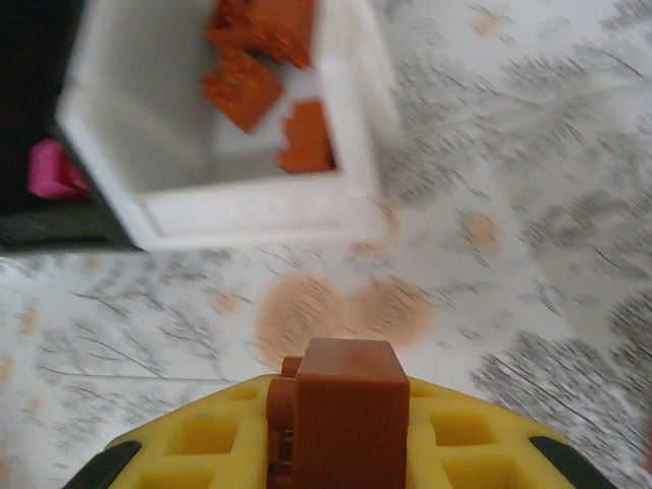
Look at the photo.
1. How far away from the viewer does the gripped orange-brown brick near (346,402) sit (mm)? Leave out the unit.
65
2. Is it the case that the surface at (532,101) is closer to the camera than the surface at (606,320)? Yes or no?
no
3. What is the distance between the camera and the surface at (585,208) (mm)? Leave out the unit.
147
